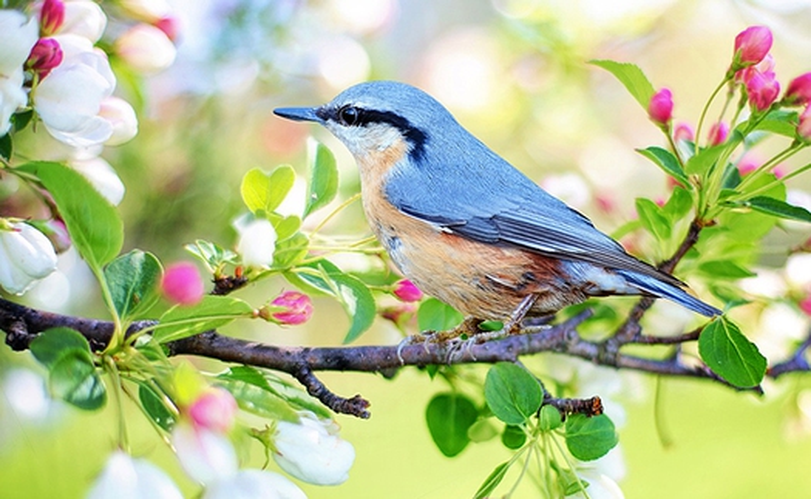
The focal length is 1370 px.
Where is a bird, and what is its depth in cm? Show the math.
Pixel: (475, 213)
Edges: (277, 108), (715, 315)
Apparent span = √((715 - 277)² + (315 - 108)²) = 484 px
Actual span ≈ 13.3 cm
Distance from the camera = focal length · actual span / apparent span = 1370 · 13.3 / 484 = 37.6 cm
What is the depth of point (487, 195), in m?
0.38
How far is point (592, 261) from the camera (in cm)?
36.4
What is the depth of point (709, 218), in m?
0.34
